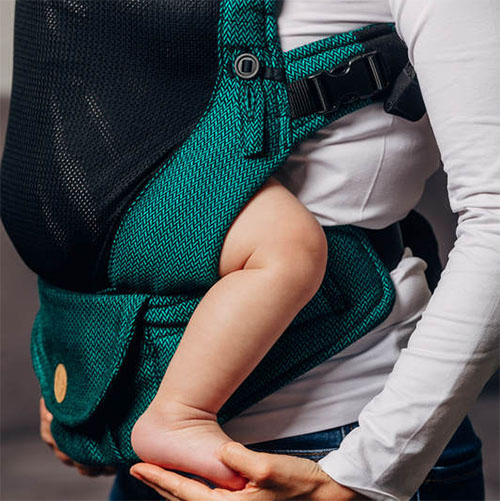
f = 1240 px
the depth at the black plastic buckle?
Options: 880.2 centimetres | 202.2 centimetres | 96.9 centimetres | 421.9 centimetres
96.9 centimetres
